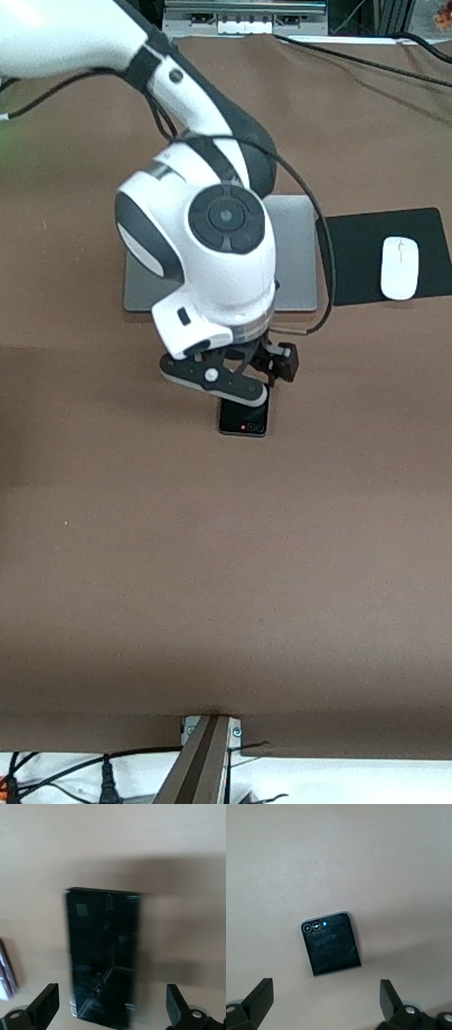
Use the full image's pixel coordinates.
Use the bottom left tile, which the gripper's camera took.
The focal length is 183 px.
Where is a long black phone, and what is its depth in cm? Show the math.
Pixel: (103, 956)
Endpoints: (70, 956), (135, 961)
Span in the image = sqrt((135 - 70)^2 + (961 - 956)^2) = 65 px
Physical span ≈ 6.4 cm
Distance = focal length * physical span / span in the image = 183 * 6.4 / 65 = 18.0 cm
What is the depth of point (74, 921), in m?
0.16
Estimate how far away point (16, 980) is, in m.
0.24
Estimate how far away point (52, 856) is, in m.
0.16
